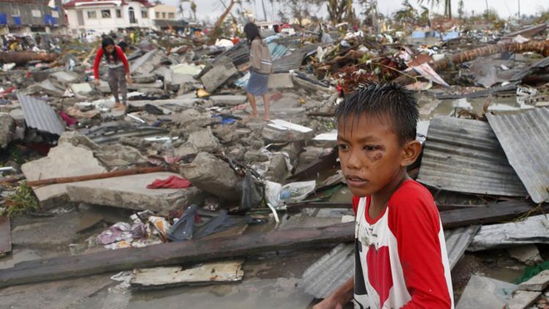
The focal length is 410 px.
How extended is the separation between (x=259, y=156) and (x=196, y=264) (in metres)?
2.39

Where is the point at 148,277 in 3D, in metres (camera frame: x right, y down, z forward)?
(-0.93, 0.91, 3.05)

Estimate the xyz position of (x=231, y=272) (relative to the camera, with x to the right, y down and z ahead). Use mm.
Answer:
(-319, 880, 3078)

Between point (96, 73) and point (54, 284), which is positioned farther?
point (96, 73)

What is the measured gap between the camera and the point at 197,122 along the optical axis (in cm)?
714

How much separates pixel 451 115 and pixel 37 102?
7.68 metres

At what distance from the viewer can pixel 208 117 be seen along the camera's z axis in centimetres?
768

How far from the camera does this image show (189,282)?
3004 mm

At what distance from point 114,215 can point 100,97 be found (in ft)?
24.8

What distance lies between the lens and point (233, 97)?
9.90m

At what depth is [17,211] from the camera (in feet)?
15.0

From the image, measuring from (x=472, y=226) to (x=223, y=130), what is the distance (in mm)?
4033

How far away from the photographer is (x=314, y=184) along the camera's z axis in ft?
14.9

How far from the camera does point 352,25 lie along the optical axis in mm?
27922

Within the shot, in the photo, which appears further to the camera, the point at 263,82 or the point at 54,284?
the point at 263,82

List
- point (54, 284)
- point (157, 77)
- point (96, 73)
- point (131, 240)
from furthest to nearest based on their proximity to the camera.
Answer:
1. point (157, 77)
2. point (96, 73)
3. point (131, 240)
4. point (54, 284)

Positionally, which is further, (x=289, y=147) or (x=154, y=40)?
(x=154, y=40)

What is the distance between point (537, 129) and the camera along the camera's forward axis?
4.02 m

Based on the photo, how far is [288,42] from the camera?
16734 millimetres

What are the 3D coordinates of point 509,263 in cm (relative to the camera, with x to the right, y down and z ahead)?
(172, 80, 302)

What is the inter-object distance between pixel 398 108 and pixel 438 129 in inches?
131

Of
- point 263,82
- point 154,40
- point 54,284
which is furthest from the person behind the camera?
point 154,40

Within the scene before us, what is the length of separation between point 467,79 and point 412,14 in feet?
70.5
